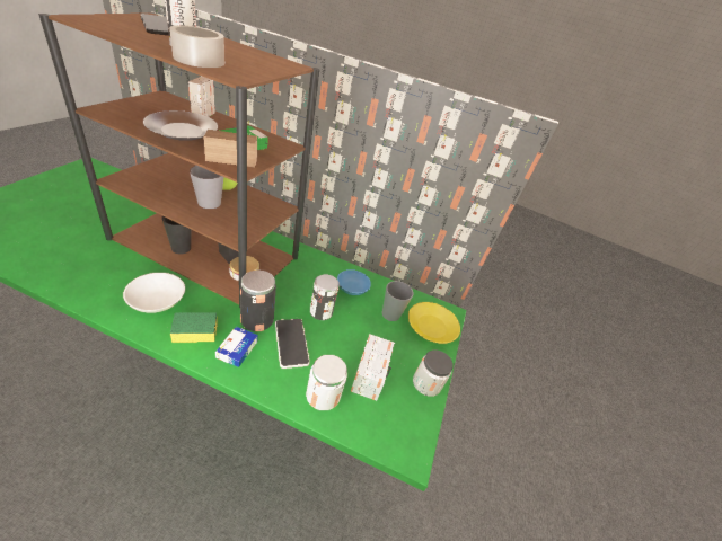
### Work out how far the point at 146,139 is from the camera's viewpoint. I need it in cm. A rough figure will do. Digits only.
84

### Need the camera-distance difference: the point at 68,231 minus the jar at 257,300. I need it in cm. A rough figure will do. Digits only.
22

### How far does the box at 237,346 sit from the jar at 257,300? I need it in cm. A rough figure will do. Digits only.
12

### the depth at the cup at 394,304? I need it in cm. A rough figure will do. Digits only.
104

